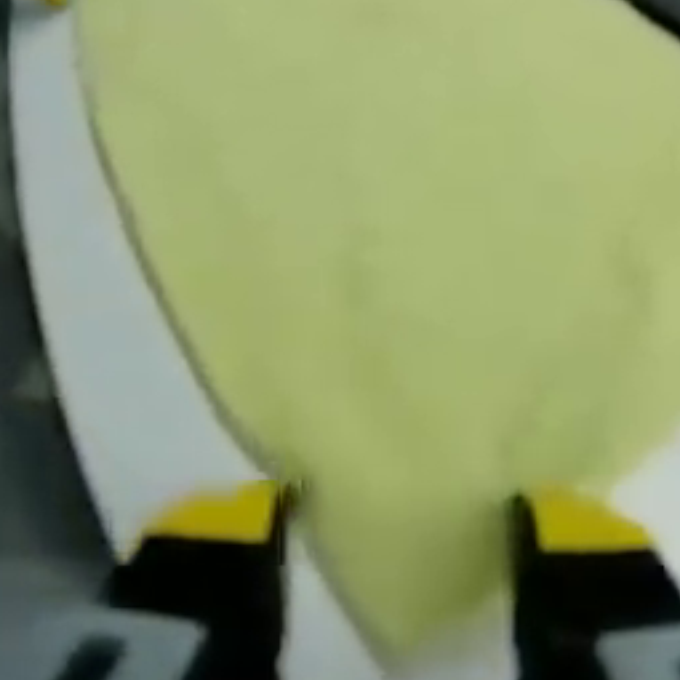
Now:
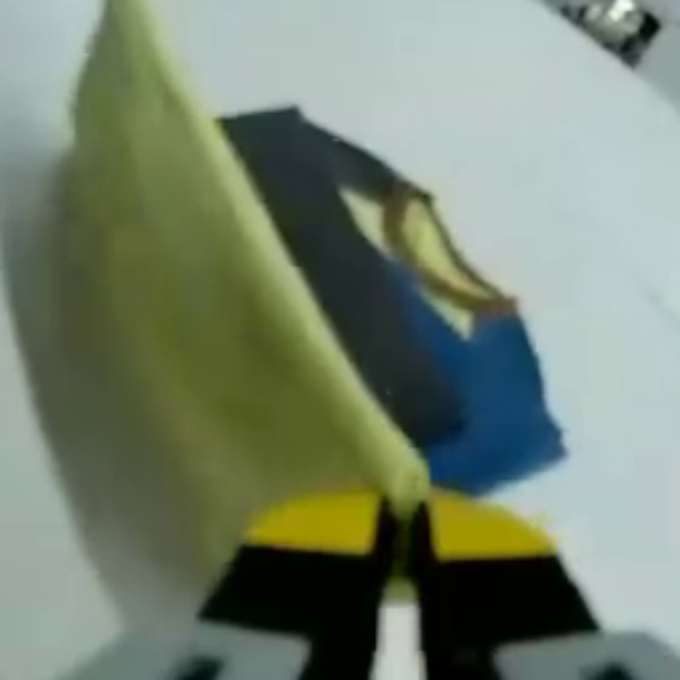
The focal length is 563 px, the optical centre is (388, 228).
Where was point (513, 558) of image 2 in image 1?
on the gripper
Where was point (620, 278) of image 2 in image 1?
out of view
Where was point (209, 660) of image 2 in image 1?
on the gripper
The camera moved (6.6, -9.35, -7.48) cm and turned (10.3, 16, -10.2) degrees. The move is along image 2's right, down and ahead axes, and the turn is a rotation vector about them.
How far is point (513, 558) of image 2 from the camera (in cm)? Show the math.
In image 1: it moves with the camera, so can't triangulate
Depth by eye ≈ 8.1 cm
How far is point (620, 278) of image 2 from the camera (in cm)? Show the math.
In image 1: out of view, so can't triangulate
Depth by eye ≈ 49.2 cm
